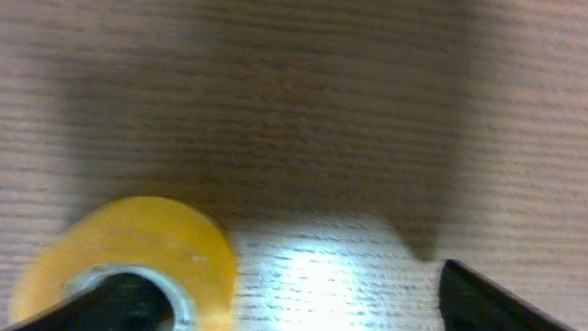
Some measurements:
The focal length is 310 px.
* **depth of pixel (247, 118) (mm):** 87
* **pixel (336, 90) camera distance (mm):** 87
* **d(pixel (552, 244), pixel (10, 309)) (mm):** 179
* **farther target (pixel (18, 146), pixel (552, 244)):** pixel (552, 244)
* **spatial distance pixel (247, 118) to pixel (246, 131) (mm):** 4
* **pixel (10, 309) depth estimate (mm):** 97
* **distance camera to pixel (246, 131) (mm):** 88
